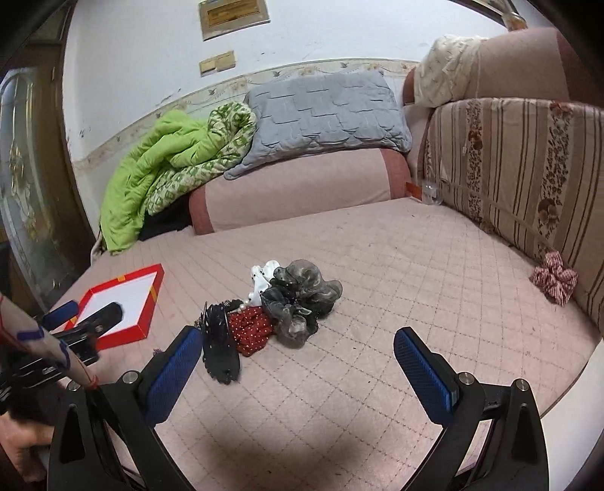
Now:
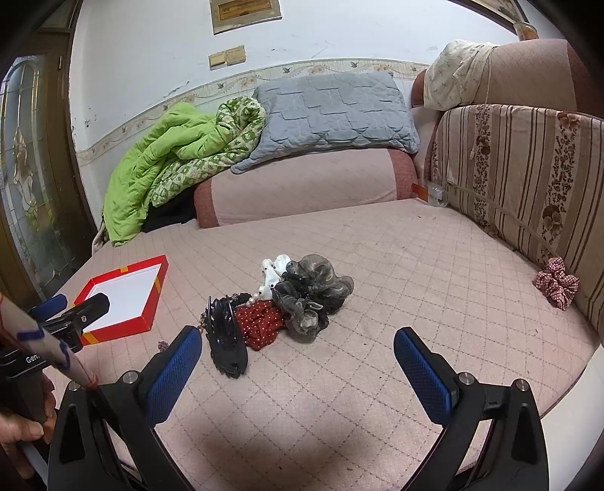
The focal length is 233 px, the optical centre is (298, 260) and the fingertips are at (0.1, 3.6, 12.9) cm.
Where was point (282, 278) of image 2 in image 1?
[270, 284]
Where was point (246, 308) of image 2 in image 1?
[237, 315]
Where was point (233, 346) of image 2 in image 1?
[225, 351]
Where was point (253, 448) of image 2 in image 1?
[243, 452]
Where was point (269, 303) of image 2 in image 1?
[259, 309]
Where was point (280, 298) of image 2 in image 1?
[267, 305]
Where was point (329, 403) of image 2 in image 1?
[317, 408]
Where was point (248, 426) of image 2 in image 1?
[238, 431]
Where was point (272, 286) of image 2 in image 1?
[261, 292]
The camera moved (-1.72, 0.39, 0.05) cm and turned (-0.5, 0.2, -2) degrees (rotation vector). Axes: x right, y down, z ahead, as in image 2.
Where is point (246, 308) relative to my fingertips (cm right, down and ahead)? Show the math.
Same point in image 1: (237, 315)
Lens distortion: small
Without the rotation = (237, 315) rotated by (0.5, -0.2, 2) degrees = (234, 311)
Parallax in x = 234 − 246 = -12 px
Pixels from centre = 234 − 298 = -64 px
Depth = (focal length × move right − pixels from centre × move ahead) ÷ parallax = (233 × (-1.72) − (-64) × 0.05) ÷ (-12) = (-400.76 − (-3.2)) ÷ (-12) = -397.56 ÷ (-12) = 33.1 cm
Right of the camera ≈ -7.7 cm
Down from the camera ≈ 7.1 cm
From the fingertips = (right, down, depth) − fingertips = (-7.7, 7.1, 33.1) − (0.1, 3.6, 12.9) = (-7.8, 3.5, 20.2) cm
Would closing now pinch that exact spot? no
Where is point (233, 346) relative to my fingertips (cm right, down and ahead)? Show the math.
Same point in image 1: (225, 351)
Lens distortion: too large to triangulate
Depth ≈ 24.9 cm
Right of the camera ≈ -7.5 cm
Down from the camera ≈ 9.9 cm
From the fingertips = (right, down, depth) − fingertips = (-7.5, 9.9, 24.9) − (0.1, 3.6, 12.9) = (-7.6, 6.3, 12.0) cm
Would closing now pinch that exact spot? no
